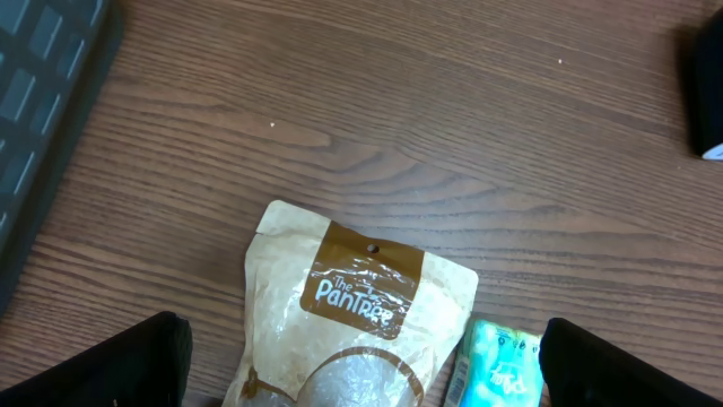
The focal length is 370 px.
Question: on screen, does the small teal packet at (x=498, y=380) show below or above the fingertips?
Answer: In the photo, the small teal packet at (x=498, y=380) is below the fingertips.

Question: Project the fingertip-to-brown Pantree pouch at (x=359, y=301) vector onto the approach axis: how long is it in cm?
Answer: The brown Pantree pouch at (x=359, y=301) lies ahead of the gripper tips, along the gripper axis, by 11cm.

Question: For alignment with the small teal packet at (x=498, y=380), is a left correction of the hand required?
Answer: no

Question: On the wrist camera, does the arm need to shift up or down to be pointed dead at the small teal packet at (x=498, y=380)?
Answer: For the jaws to point directly at the small teal packet at (x=498, y=380), the camera frame direction is down.

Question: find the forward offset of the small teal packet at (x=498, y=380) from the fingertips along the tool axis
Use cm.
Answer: Along the tool axis, the small teal packet at (x=498, y=380) sits beyond the tool tip by 9cm.

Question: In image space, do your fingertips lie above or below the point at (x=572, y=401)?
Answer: In the 2D image, the fingertips are above the point at (x=572, y=401).

